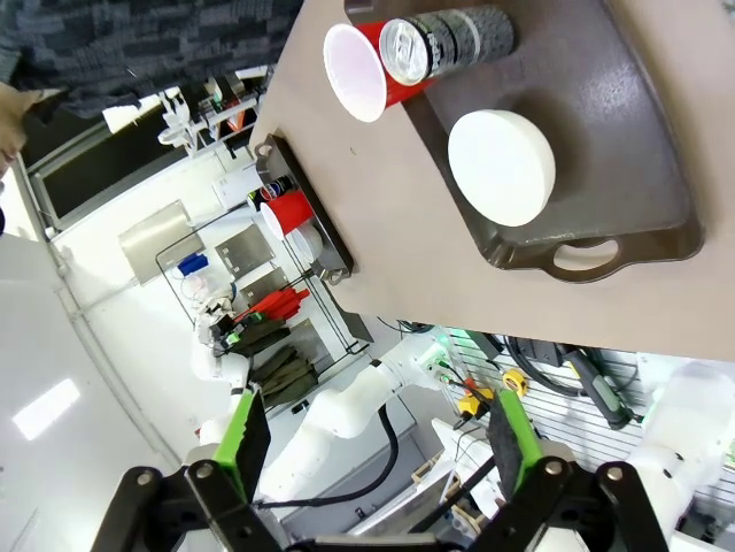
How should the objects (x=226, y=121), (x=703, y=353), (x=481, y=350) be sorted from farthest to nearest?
(x=226, y=121) > (x=481, y=350) > (x=703, y=353)

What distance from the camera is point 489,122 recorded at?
1.078 feet

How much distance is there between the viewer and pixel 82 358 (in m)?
3.114

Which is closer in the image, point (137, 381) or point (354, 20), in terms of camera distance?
point (354, 20)

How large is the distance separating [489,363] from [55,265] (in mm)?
3857

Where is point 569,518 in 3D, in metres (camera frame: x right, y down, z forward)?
(0.050, 0.058, 0.084)

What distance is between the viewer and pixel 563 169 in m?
0.355

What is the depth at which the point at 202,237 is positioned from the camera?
11.868 ft

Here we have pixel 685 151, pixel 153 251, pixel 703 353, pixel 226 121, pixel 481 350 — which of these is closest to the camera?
pixel 685 151

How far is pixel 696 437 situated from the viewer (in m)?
0.396

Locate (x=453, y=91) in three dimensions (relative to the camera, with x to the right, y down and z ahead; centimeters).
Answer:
(9.1, -20.9, 41.3)

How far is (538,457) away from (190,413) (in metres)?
4.179

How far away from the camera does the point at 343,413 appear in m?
1.051

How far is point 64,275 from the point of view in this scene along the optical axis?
3.171 meters

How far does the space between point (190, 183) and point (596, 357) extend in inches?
145.95

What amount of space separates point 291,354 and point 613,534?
4.053 metres

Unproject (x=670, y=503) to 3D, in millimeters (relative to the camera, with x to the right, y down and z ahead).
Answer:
(357, 259, 350)

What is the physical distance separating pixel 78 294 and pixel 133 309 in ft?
1.924

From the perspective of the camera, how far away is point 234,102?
254.1 centimetres

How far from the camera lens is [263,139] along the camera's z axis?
3.401 ft

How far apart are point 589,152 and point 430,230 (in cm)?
32.5

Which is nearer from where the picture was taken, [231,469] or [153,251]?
[231,469]

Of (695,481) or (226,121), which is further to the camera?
(226,121)
